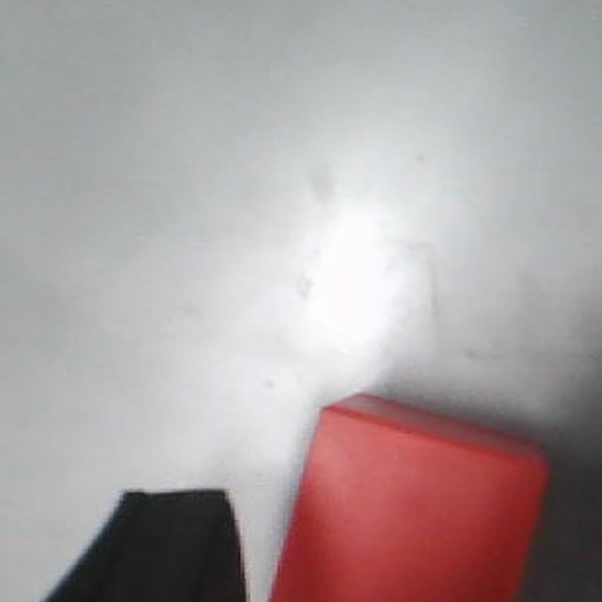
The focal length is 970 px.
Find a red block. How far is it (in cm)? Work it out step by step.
Location: (399, 575)
Endpoints: (293, 512), (520, 574)
Size in the image = √((520 - 293)² + (574 - 512)²) = 235 px
Physical size ≈ 3.6 cm
Distance from the camera = focal length × physical size / size in the image = 970 × 3.6 / 235 = 14.9 cm
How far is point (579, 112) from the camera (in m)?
0.186
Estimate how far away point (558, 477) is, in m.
0.183
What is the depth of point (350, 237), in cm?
19.1
